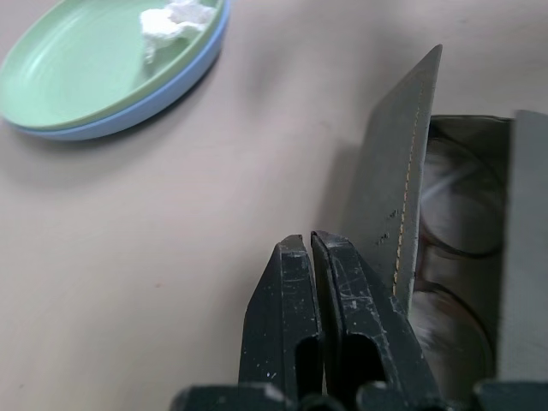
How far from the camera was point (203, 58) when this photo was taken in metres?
0.19

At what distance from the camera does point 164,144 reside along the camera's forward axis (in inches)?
7.91

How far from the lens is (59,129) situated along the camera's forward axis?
0.608 feet

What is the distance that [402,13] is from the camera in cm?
21.2

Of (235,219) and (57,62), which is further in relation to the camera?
(57,62)

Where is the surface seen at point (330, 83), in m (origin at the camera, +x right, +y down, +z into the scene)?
(0.033, -0.072, 0.196)

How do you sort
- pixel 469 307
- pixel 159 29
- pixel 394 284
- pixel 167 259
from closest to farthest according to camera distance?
pixel 394 284
pixel 469 307
pixel 167 259
pixel 159 29

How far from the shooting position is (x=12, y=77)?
249 mm

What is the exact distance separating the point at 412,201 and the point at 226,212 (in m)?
0.10

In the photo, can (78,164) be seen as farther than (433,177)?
Yes

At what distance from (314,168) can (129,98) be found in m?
0.10

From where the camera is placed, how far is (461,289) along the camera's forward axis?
0.399 ft

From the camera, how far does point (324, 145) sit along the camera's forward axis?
0.18 m

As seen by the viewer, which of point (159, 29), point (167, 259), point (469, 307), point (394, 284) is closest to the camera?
point (394, 284)

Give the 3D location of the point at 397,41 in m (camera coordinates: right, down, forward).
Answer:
(0.074, -0.100, 0.201)

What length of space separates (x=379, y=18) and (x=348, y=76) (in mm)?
54

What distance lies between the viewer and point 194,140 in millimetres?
197

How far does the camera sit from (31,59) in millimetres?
268

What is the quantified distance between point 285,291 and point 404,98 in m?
0.09

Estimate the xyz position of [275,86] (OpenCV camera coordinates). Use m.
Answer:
(0.000, -0.074, 0.206)

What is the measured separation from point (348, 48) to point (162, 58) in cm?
12.3

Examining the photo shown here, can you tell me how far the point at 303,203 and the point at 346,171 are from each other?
26mm

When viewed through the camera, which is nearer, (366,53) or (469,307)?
(469,307)
